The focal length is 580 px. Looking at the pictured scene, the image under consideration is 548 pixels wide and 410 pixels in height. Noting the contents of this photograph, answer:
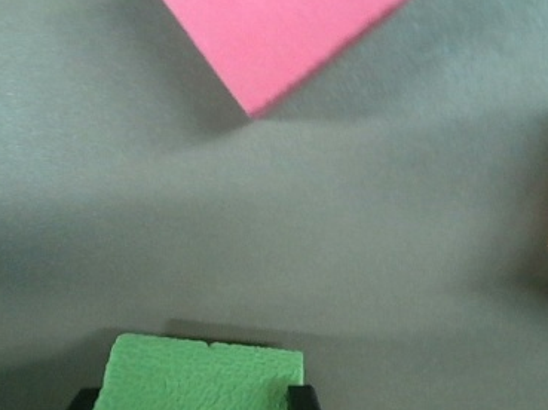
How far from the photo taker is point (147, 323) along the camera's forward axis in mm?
201

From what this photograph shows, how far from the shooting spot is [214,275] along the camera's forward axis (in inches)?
7.82

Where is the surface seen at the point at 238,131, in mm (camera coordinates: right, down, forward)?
(-12, -25, 192)

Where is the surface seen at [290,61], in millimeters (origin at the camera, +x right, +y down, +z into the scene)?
(4, -33, 132)

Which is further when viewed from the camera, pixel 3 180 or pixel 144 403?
pixel 3 180

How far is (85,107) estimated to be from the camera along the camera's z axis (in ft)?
0.630

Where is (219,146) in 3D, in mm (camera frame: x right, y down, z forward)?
(-19, -20, 193)

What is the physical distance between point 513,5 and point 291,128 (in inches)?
3.15

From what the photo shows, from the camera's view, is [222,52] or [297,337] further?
[297,337]

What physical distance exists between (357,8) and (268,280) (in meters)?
0.100

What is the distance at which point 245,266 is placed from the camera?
0.198 metres

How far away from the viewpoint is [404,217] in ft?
0.641

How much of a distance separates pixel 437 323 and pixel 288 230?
60 millimetres

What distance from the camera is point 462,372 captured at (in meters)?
0.202

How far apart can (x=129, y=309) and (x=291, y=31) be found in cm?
11.7

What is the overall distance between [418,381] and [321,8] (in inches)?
5.26

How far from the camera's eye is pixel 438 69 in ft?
0.621

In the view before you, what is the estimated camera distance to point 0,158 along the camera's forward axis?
7.66 inches

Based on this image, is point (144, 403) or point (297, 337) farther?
point (297, 337)

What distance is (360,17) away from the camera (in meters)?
0.130

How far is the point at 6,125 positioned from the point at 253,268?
99mm
